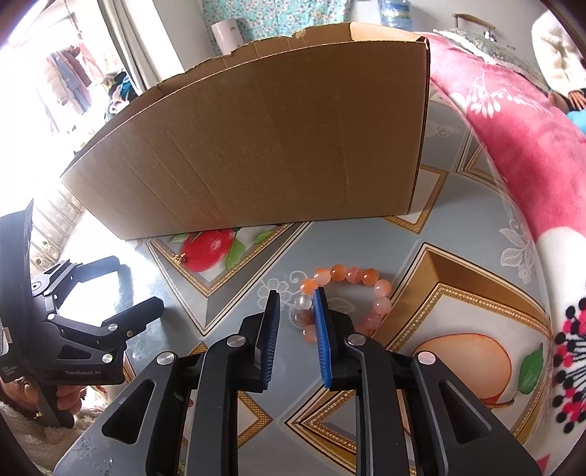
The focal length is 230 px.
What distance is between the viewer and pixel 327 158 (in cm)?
10.9

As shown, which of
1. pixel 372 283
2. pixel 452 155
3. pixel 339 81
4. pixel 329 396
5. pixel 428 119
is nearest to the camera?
pixel 339 81

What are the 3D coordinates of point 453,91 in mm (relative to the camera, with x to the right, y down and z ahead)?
(271, -253, 255)

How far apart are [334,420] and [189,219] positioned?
16.7cm

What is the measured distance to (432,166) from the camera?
15.3 cm

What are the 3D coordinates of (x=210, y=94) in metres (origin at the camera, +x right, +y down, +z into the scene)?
(-0.036, -0.062, 0.080)

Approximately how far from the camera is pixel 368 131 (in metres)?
0.092

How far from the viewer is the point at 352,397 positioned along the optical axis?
0.297ft

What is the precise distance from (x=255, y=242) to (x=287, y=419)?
0.385 ft

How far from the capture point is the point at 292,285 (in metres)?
0.135

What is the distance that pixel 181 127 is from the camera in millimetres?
94

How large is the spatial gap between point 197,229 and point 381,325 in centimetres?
15.3

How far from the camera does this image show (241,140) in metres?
0.103

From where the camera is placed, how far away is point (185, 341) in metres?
0.129

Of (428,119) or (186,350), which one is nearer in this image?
(186,350)

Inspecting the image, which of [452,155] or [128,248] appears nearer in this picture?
[452,155]

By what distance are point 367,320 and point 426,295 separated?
0.037 m

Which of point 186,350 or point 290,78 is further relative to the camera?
point 186,350

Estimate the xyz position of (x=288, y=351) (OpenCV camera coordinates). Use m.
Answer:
(-0.003, 0.061, 0.113)

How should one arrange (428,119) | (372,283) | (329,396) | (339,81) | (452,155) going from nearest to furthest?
1. (339,81)
2. (329,396)
3. (372,283)
4. (452,155)
5. (428,119)

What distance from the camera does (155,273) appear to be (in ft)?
0.564

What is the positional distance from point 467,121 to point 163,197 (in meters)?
0.321

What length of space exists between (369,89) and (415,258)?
0.313 ft
